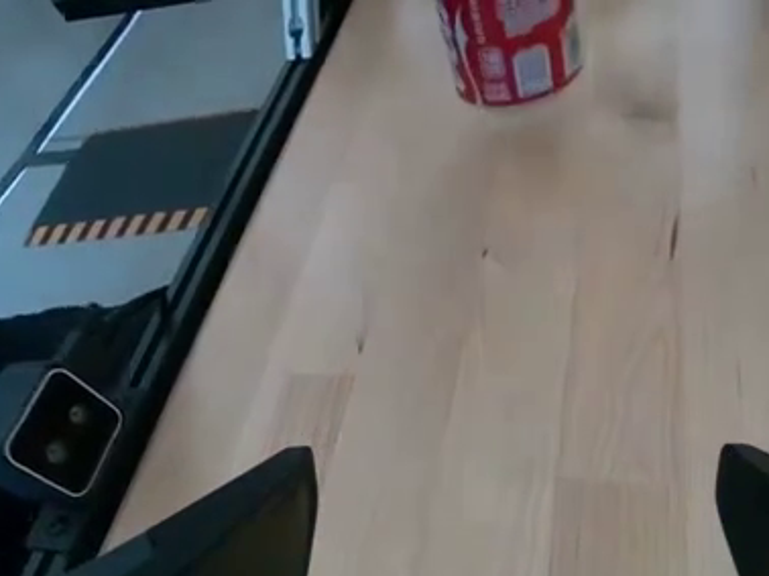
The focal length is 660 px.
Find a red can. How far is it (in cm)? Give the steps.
Location: (511, 39)
Edges: (448, 52), (580, 52)
Span in the image = 580 - 448 = 132 px
Physical span ≈ 7.0 cm
Distance from the camera = focal length · physical span / span in the image = 660 · 7.0 / 132 = 35.0 cm
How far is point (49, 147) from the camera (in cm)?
206.2
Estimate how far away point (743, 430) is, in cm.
24.5
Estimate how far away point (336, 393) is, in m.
0.297
